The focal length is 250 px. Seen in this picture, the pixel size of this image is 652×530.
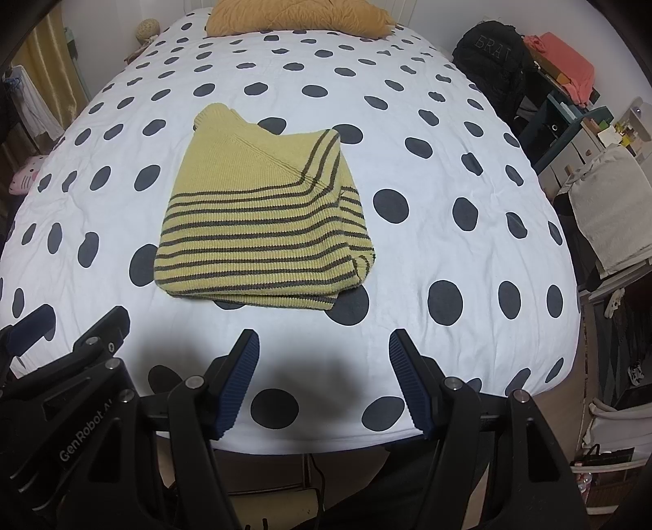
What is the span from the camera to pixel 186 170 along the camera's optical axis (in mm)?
293

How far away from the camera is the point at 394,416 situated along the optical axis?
283 millimetres

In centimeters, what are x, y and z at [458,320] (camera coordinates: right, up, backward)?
(18.7, -7.2, -30.9)

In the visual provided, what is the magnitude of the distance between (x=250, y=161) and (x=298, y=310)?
0.208 meters

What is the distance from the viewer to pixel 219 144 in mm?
314

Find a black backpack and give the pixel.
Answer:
(489, 53)

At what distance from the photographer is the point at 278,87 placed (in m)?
0.473

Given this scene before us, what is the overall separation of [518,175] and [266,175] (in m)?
0.579

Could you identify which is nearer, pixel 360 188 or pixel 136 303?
pixel 136 303

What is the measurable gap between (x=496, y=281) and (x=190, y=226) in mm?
450

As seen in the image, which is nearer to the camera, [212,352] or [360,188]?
[212,352]

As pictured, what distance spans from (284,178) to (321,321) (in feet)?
0.597

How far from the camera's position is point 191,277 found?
0.255 metres

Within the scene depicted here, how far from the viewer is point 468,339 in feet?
0.992

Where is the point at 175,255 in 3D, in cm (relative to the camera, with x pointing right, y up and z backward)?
(-17.6, 1.6, -26.1)

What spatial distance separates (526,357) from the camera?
1.013 feet

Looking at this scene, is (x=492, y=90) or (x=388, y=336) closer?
(x=388, y=336)

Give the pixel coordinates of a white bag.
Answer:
[607, 212]

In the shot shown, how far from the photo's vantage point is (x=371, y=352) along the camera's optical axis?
0.288 metres
